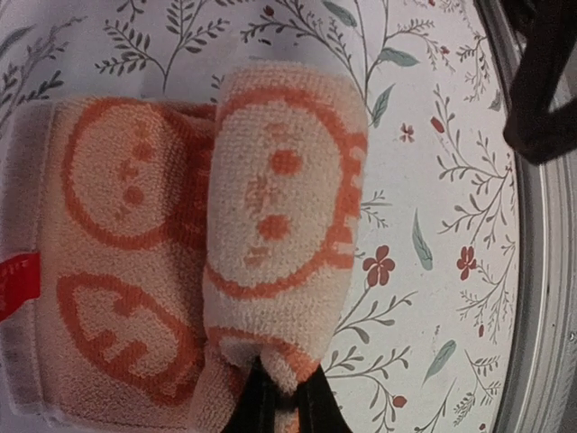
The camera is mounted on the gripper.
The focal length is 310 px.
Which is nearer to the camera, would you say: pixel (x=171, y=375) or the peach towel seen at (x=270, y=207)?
the peach towel seen at (x=270, y=207)
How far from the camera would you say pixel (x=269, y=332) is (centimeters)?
roughly 7.1 cm
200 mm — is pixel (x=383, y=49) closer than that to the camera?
yes
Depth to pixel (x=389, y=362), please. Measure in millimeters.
roughly 135 mm
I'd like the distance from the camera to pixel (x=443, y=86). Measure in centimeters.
roughly 16.0 cm
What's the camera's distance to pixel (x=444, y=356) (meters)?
roughly 0.146 m
